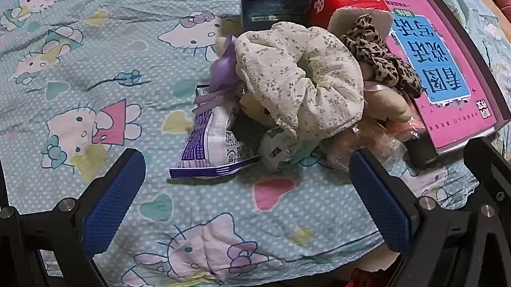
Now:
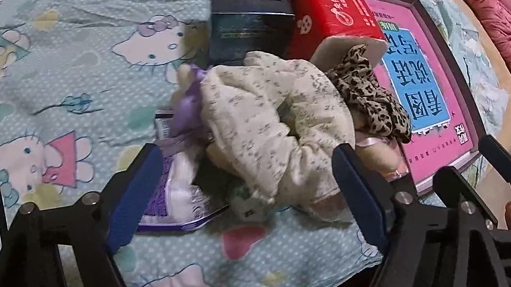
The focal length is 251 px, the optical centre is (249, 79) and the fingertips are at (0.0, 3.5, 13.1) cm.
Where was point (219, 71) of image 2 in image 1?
[248, 35]
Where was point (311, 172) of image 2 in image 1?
[325, 104]
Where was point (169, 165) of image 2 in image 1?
[209, 116]
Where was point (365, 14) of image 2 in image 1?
out of view
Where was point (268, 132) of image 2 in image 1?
[287, 73]
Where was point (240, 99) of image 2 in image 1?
[265, 51]
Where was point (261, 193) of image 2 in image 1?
[282, 121]
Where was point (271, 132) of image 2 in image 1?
[290, 73]
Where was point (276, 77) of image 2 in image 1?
[293, 35]
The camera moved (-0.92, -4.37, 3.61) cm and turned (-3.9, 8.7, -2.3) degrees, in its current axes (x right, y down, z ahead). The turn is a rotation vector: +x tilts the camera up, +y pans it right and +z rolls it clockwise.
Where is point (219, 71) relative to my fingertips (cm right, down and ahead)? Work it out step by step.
In image 1: (248, 35)
Lens distortion: small
Without the rotation = (248, 35) rotated by (3.9, -8.7, 2.3) degrees = (211, 16)
Shift in y = 16 − 71 = -55 px
Pixels from centre = 16 − 79 = -63 px
Depth = (focal length × move down − pixels from centre × move ahead) ÷ shift = (251 × (-4.37) − (-63) × 3.61) ÷ (-55) = (-1096.87 − (-227.43)) ÷ (-55) = -869.44 ÷ (-55) = 15.8 cm
Right of the camera = (x − centre x) × depth ÷ focal length = (219 − 249) × 15.8 ÷ 251 = -1.9 cm
Down from the camera = (y − centre y) × depth ÷ focal length = (71 − 79) × 15.8 ÷ 251 = -0.5 cm
Offset = (right, down, depth) − fingertips = (-1.9, -0.5, 15.8) − (0.0, 3.5, 13.1) = (-1.9, -4.0, 2.7) cm
Between the fingers? no
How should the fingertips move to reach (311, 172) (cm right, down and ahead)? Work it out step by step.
In image 1: (325, 104)
Lens distortion: too large to triangulate
Estimated depth ≈ 12.5 cm
Right of the camera ≈ 3.4 cm
Down from the camera ≈ 5.0 cm
Offset = (right, down, depth) − fingertips = (3.4, 5.0, 12.5) − (0.0, 3.5, 13.1) = (3.4, 1.5, -0.6) cm
Between the fingers? maybe
